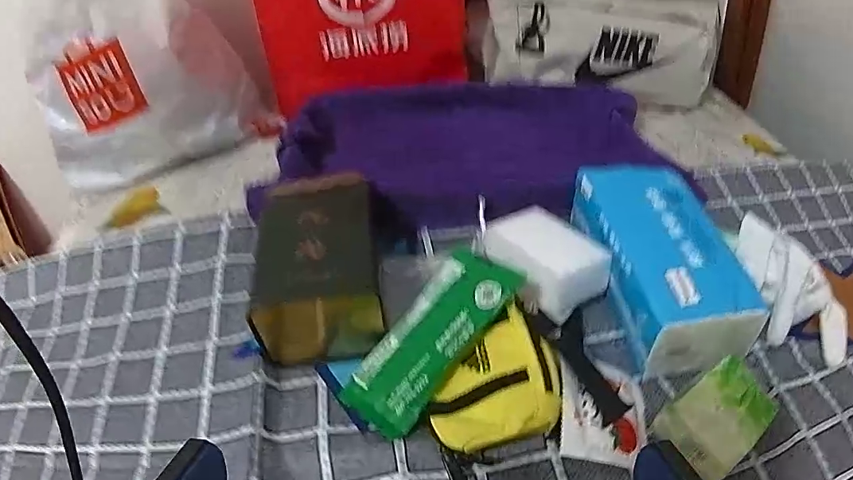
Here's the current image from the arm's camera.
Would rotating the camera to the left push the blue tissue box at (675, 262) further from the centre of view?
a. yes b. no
a.
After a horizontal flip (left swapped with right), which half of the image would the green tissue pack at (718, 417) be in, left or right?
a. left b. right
a.
